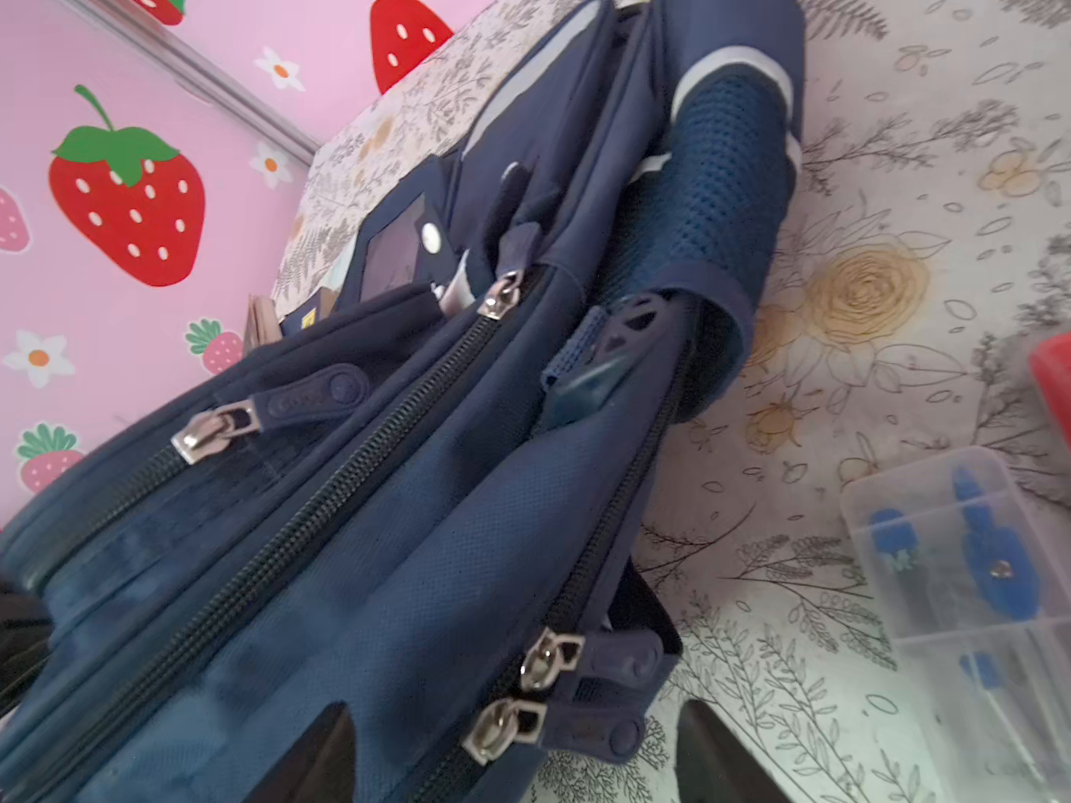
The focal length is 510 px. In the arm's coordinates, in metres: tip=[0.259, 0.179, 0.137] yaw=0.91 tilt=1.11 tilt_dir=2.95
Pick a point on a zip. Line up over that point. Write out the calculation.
Zip: at (223, 613)
Where the gripper would land: (753, 720)
Offset right in the image ≈ -0.079 m
Offset up in the image ≈ 0.026 m
Image right, in the arm's axes = (cos(yaw), sin(yaw)) = (cos(0.91), sin(0.91)) = (0.614, 0.790)
Image up, in the arm's axes = (-sin(yaw), cos(yaw)) = (-0.790, 0.614)
Move = offset right × image right + offset up × image up = -0.079 × (0.614, 0.790) + 0.026 × (-0.790, 0.614) = (-0.069, -0.046) m
Target = tip + move = (0.259, 0.179) + (-0.069, -0.046) = (0.190, 0.133) m
Length of the move = √((-0.069)² + (-0.046)²) = 0.083 m
Already lined up (within 0.02 m)? 0.083 ≥ 0.02, so no
